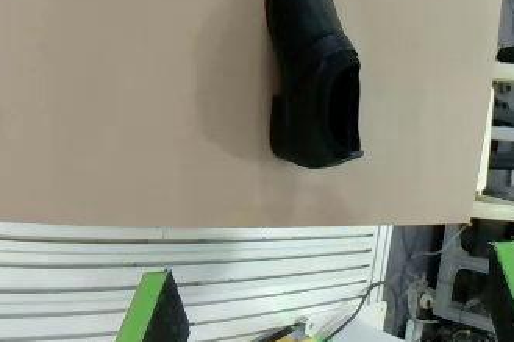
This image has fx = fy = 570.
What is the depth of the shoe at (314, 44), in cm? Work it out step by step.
Real size ≈ 8.5 cm
Edges: (273, 46), (350, 43)
Apparent size = sqrt((350 - 273)^2 + (46 - 43)^2) = 77 px
Distance from the camera = focal length * real size / apparent size = 570 * 8.5 / 77 = 62.9 cm
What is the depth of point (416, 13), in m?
0.849
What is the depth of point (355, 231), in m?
1.010
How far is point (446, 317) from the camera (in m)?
2.575
